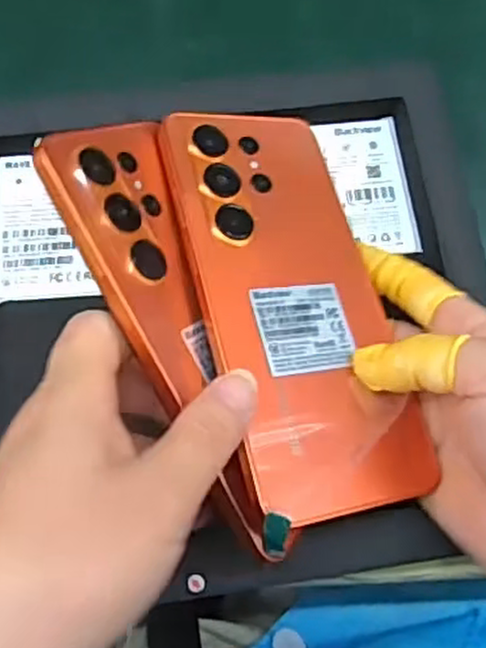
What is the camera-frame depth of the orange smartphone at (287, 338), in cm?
28.4
